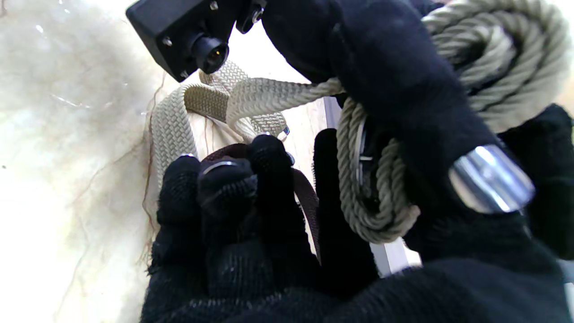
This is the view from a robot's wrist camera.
<question>how far away is the rolled beige belt at pixel (493,58) from the camera in this shot
(in mm) A rough figure will do. Reply in plain English.</question>
<answer>About 75mm from the camera.</answer>
<question>distance from the rolled beige belt at pixel (493,58) to the point at (127,246) in mm? A rough figure will do. Reply in plain English.</question>
<answer>It comes to 211mm.</answer>
<question>is the point at (127,246) nearer to camera compared to the point at (493,93)
True or false?</question>
<answer>False.</answer>
<question>Is the point at (441,181) more distant from the camera than 100mm? True or false?</question>
<answer>False.</answer>
<question>Okay, how far behind the point at (472,72) does the point at (2,200) sit in mm? A rough figure will do. Reply in plain English.</question>
<answer>Just about 43mm.</answer>
<question>Now find how far the point at (472,72) is from the point at (511,92). (in mm) A rough figure will do. Reply in plain English.</question>
<answer>I'd say 13mm.</answer>
<question>Is the separation between the point at (511,92) and the camera under 40mm? True or false?</question>
<answer>False.</answer>
